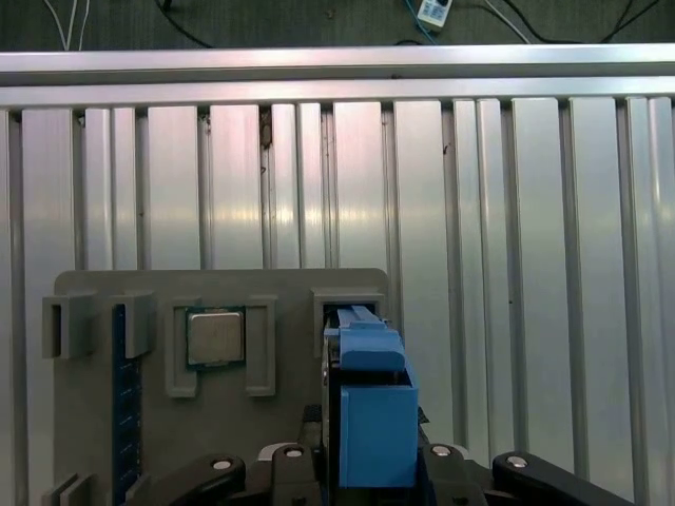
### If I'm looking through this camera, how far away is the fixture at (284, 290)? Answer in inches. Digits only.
10.3

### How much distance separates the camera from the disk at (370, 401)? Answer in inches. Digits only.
4.3

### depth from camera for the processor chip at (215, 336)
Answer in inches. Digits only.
9.9

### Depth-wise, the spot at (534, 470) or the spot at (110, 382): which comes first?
spot at (534, 470)

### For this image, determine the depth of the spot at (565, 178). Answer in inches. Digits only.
11.0

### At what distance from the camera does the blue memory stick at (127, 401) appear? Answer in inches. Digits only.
9.5

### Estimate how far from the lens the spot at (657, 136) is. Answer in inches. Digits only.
11.1

